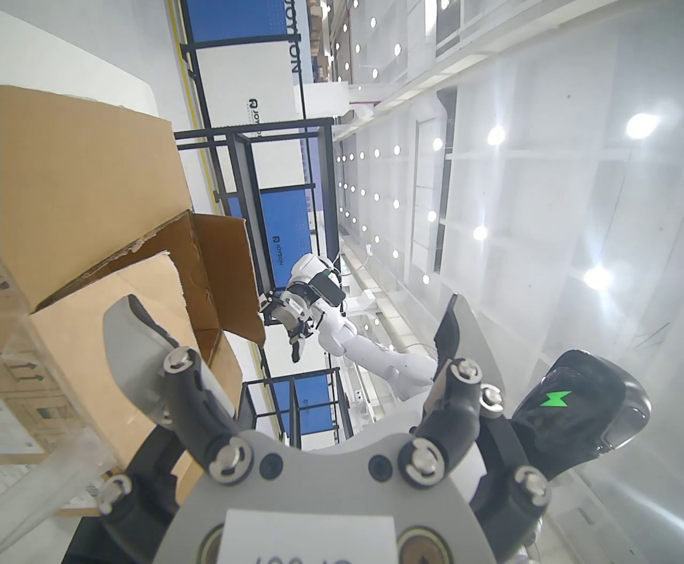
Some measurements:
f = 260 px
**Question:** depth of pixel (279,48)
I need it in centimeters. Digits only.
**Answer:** 245.0

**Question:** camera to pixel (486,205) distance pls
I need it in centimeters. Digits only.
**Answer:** 434.1

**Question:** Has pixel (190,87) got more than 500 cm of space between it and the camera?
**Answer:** No

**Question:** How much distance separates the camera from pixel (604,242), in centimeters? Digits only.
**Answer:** 315.0

